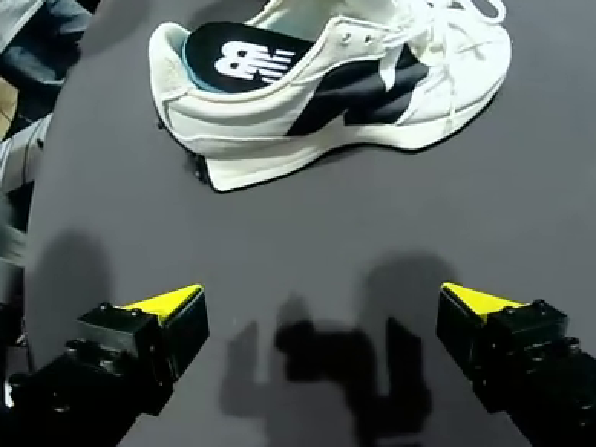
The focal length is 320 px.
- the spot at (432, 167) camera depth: 22.9 cm.
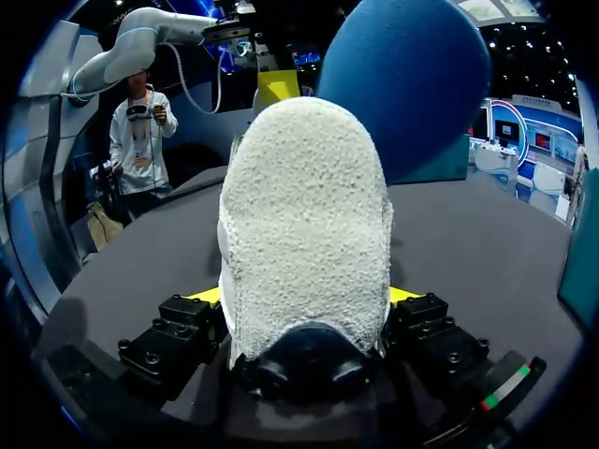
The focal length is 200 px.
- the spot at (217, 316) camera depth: 7.8 cm.
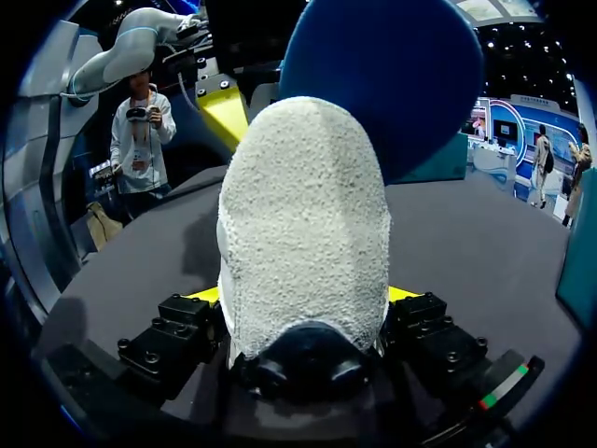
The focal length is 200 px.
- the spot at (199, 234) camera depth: 26.1 cm.
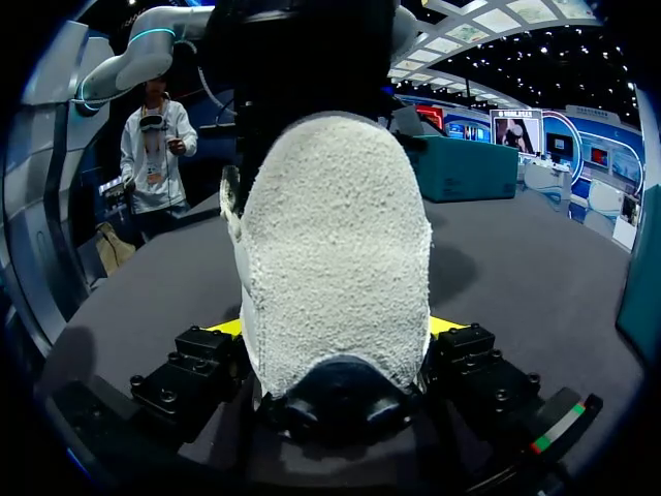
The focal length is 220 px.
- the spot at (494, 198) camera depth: 44.7 cm.
